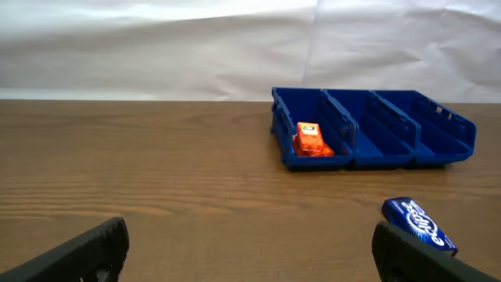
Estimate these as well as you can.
* **the orange candy camera distance:** 39.2 cm
* **TCP lateral offset to the orange candy:** 8.6 cm right
